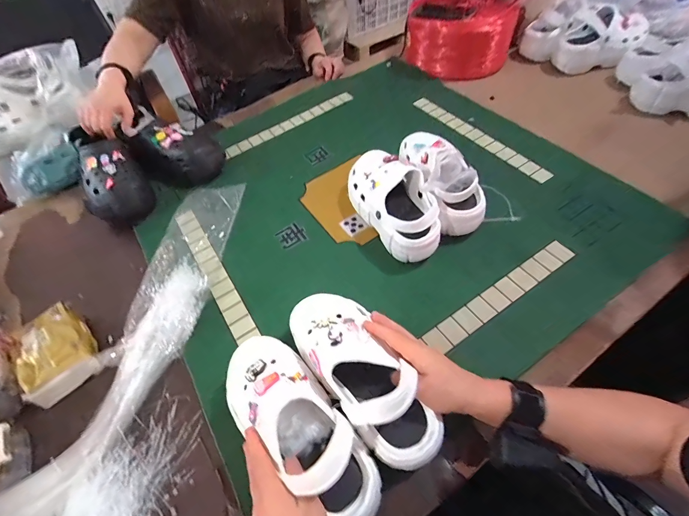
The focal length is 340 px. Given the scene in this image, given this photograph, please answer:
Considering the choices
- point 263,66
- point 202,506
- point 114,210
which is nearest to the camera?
point 202,506

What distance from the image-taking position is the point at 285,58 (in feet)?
3.585

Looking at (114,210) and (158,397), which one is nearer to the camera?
(158,397)

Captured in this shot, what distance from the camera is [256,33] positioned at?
3.311ft

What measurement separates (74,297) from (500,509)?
2.537 feet

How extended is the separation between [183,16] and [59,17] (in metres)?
0.386

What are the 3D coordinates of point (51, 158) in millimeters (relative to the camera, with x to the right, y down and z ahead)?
(-690, -234, 801)

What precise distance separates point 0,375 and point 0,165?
0.848m

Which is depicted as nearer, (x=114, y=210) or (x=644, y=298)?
(x=644, y=298)

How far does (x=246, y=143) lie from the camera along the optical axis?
851mm

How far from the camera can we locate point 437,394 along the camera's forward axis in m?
0.375

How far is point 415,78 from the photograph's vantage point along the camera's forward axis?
3.148ft

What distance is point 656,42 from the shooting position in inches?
28.43

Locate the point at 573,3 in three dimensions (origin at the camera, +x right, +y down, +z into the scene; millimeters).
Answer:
(598, -663, 883)

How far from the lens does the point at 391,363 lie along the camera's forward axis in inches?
16.13

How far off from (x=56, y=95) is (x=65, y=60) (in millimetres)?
176

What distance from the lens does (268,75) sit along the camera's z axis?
3.567ft

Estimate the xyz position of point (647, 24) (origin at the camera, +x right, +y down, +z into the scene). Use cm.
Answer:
(70.0, -53.9, 78.3)

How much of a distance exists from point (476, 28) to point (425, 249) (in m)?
0.670

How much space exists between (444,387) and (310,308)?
7.84 inches

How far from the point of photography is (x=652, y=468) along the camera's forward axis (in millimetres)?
347

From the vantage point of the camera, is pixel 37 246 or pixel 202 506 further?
pixel 37 246

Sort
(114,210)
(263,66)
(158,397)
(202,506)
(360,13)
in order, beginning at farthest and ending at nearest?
(360,13)
(263,66)
(114,210)
(158,397)
(202,506)
